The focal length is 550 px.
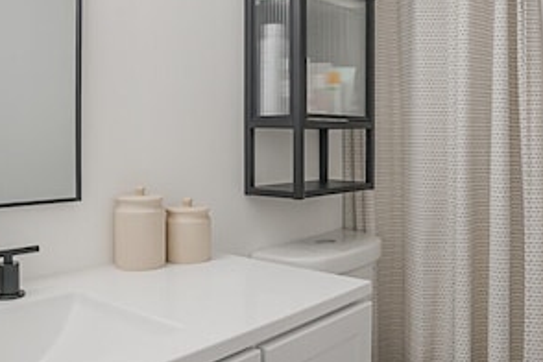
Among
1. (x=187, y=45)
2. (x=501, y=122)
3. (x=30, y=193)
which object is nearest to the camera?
(x=30, y=193)

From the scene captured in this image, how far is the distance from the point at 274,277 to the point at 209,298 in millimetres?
173

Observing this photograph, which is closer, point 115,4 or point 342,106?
point 115,4

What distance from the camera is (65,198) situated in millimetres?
1109

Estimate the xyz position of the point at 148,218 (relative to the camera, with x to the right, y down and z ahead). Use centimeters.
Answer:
(-26, 8, 117)

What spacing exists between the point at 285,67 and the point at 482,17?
2.20 ft

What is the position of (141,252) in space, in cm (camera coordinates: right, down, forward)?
(-28, 15, 116)

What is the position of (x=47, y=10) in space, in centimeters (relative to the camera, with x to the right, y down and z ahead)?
(-44, -34, 106)

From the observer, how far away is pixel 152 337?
85 centimetres

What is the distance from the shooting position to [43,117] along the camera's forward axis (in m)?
1.07

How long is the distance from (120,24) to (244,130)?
45cm

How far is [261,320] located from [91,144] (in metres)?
0.56

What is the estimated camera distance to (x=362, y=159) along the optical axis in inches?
71.0

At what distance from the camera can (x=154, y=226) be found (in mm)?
1176

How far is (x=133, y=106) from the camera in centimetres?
124

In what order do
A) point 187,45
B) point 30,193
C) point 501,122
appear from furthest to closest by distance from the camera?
point 501,122, point 187,45, point 30,193

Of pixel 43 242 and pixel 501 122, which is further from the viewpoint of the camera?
pixel 501 122

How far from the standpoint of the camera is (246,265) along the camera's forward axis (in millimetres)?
1238

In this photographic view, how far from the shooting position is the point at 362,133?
1789 mm

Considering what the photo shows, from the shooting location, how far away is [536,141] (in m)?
1.56

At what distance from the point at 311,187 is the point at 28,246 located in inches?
30.8

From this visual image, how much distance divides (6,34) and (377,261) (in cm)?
125
